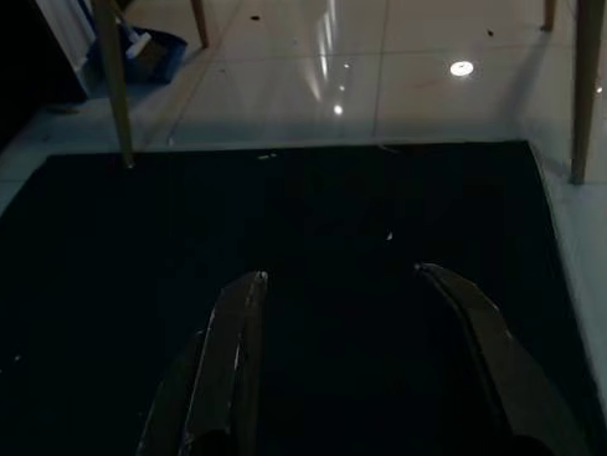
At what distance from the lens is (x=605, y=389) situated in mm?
779

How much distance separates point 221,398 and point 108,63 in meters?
1.20

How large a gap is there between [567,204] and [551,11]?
28.05 inches

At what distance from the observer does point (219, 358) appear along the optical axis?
8.0 centimetres

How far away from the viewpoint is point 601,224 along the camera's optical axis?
975mm

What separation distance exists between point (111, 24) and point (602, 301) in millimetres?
1115

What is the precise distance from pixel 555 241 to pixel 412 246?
265mm

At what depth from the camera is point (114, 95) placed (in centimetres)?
118.8

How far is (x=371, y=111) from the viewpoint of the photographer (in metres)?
1.33

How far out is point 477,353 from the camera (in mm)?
75

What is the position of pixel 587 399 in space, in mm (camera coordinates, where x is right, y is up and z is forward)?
(426, -256, 769)

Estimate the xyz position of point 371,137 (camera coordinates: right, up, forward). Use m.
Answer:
(0.169, 0.227, 1.260)

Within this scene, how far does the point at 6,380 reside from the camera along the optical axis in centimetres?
96.2

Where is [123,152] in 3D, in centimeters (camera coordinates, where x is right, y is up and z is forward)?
(-46.5, 19.6, 130.4)

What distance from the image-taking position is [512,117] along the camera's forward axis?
1225mm

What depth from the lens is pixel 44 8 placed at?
55.90 inches
